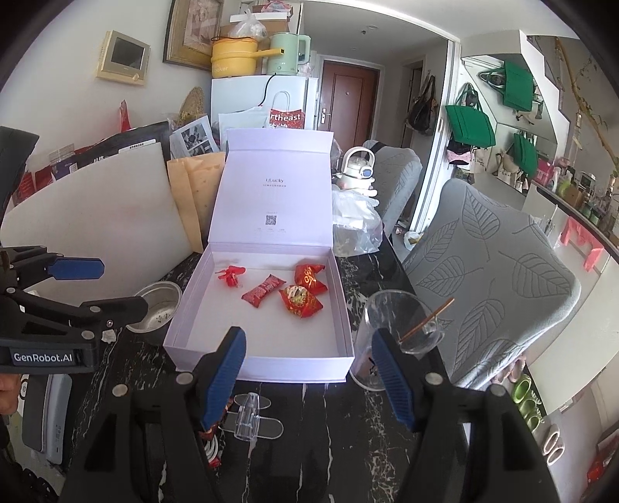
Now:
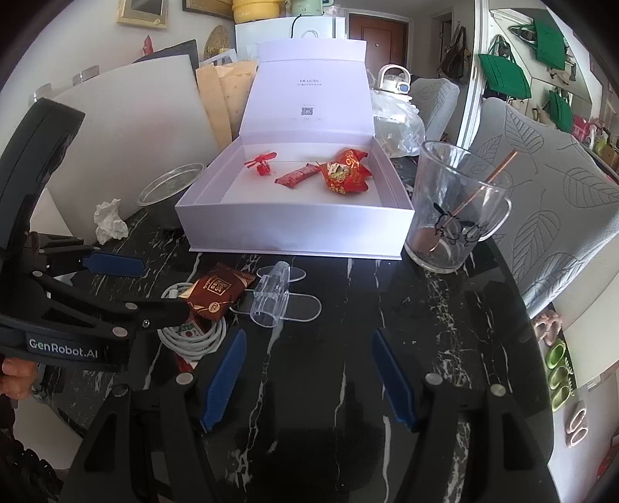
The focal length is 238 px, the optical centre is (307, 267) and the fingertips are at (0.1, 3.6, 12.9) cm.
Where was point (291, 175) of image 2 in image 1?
[256, 293]
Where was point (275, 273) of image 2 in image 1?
[249, 405]
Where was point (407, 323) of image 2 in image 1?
[347, 433]
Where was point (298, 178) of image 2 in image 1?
[262, 296]
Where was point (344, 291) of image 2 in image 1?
[299, 412]
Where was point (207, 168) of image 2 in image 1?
[183, 293]
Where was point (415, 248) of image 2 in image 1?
[357, 373]
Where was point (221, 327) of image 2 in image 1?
[214, 442]
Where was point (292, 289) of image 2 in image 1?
[262, 414]
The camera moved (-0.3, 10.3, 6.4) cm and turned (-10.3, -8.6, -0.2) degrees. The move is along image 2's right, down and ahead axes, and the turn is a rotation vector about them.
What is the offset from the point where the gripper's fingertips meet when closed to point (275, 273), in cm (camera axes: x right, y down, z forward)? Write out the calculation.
Match in image 1: (249, 405)
Lens distortion: too large to triangulate
Depth ≈ 19.2 cm
Right of the camera = (x - centre x) × depth / focal length = (275 - 307) × 19.2 / 238 = -2.6 cm
Down from the camera = (y - centre y) × depth / focal length = (273 - 267) × 19.2 / 238 = 0.5 cm
Offset = (right, down, depth) - fingertips = (-2.6, 0.5, 19.2) - (0.1, 3.6, 12.9) = (-2.7, -3.1, 6.3) cm
Would the fingertips close on that exact spot? no
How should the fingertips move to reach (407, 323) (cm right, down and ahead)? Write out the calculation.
Match in image 1: (347, 433)
Lens distortion: too large to triangulate
Depth ≈ 18.0 cm
Right of the camera ≈ 8.2 cm
Down from the camera ≈ 4.6 cm
Offset = (right, down, depth) - fingertips = (8.2, 4.6, 18.0) - (0.1, 3.6, 12.9) = (8.1, 1.0, 5.1) cm
Would the fingertips close on that exact spot? no
